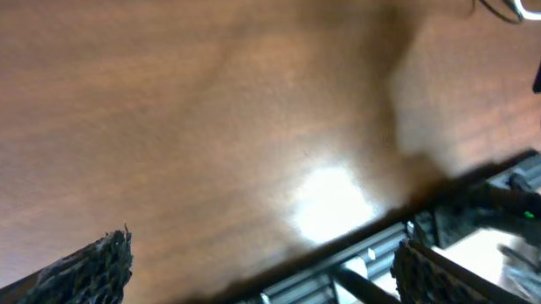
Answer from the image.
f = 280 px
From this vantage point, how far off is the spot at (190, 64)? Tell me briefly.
The spot at (190, 64) sits 28.8 centimeters from the camera.
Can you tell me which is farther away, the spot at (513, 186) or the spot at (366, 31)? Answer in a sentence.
In terms of distance to the camera, between the spot at (513, 186) and the spot at (366, 31) the larger belongs to the spot at (513, 186).
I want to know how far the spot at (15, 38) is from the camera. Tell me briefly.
The spot at (15, 38) is at a depth of 23.4 centimeters.
